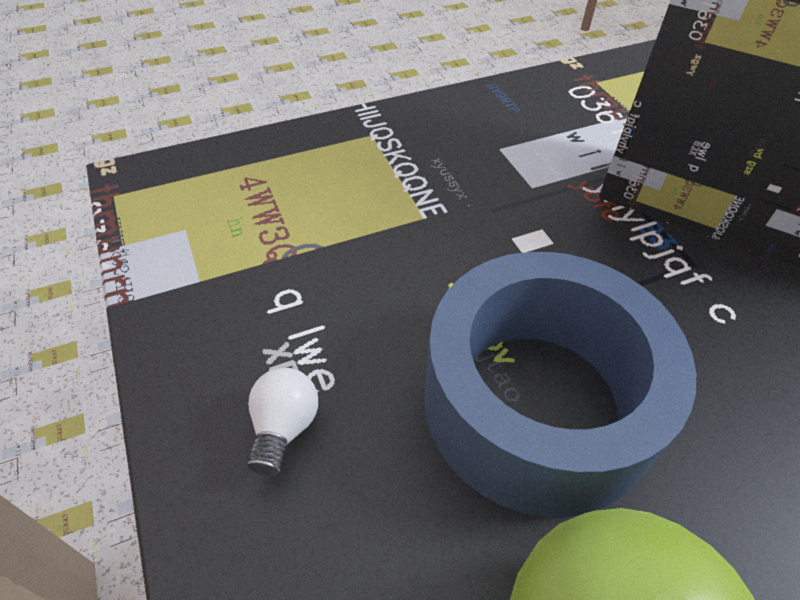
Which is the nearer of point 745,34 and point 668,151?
point 745,34

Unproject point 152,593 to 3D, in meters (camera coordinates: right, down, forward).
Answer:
(-0.096, 0.114, 0.228)

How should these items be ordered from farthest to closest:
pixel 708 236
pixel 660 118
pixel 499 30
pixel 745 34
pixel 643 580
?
1. pixel 499 30
2. pixel 708 236
3. pixel 660 118
4. pixel 745 34
5. pixel 643 580

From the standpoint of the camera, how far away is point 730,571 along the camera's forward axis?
0.18 metres

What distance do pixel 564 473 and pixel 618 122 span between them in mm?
306

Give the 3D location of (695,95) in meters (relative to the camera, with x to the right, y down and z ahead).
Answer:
(0.153, -0.106, 0.305)

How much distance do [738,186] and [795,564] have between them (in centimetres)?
19.3

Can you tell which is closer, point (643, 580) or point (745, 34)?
point (643, 580)

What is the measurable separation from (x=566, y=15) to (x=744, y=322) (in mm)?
1892

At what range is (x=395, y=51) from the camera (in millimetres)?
1756

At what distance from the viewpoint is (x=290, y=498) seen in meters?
0.25

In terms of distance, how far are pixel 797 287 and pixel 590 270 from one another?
0.15 m

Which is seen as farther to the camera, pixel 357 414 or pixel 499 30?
pixel 499 30

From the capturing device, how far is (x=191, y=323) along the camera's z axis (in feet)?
1.02

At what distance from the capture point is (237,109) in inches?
61.20

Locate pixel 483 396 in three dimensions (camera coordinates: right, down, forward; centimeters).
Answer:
(3.3, 3.8, 23.1)

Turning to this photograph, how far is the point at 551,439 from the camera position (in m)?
0.22

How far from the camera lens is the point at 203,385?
28.6 centimetres

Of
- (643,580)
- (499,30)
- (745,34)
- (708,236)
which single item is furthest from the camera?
(499,30)

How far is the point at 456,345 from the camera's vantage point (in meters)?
0.25

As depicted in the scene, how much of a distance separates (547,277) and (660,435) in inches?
3.31

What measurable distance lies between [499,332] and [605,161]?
177mm

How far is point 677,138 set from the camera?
0.33m
